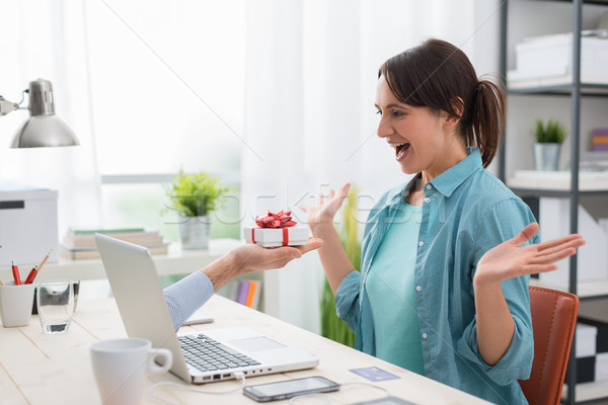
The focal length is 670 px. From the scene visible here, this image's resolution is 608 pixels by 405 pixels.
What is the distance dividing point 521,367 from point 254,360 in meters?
0.53

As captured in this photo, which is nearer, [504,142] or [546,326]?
[546,326]

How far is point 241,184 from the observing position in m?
2.65

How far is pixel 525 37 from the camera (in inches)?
122

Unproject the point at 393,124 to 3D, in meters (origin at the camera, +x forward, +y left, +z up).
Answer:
(1.61, -0.22, 0.19)

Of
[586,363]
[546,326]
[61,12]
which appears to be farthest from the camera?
[586,363]

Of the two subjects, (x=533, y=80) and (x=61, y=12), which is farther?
(x=533, y=80)

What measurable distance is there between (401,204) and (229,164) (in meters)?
1.19

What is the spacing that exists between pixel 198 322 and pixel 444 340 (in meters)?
0.56

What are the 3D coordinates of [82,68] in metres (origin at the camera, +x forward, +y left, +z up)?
(2.37, 0.79, 0.48)

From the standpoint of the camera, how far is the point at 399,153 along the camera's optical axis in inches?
65.1

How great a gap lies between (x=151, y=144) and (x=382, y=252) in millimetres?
1269

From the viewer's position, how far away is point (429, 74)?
1.54m

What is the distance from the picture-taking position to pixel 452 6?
2986mm

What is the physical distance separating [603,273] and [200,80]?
1.89m

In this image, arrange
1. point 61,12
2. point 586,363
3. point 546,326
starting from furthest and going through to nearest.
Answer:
point 586,363, point 61,12, point 546,326

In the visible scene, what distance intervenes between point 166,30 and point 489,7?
1497 mm

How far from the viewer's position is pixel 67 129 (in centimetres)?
174

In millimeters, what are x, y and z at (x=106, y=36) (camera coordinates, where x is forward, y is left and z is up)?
(2463, 729, 612)

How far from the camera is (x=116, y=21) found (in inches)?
97.1

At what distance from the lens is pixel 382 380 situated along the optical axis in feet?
3.69

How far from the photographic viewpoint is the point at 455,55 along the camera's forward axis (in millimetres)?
1556

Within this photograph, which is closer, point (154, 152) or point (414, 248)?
point (414, 248)
